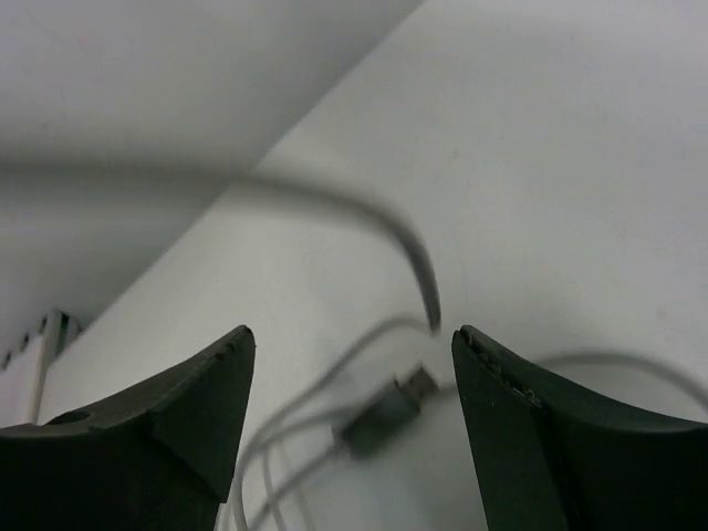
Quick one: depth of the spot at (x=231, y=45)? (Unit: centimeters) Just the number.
42.1

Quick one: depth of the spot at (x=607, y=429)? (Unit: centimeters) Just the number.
6.0

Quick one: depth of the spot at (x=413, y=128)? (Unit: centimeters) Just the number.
27.7

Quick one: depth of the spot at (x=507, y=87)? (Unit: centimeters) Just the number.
24.7

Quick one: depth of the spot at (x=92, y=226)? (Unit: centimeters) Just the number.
46.2

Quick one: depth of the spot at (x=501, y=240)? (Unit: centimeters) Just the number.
19.5

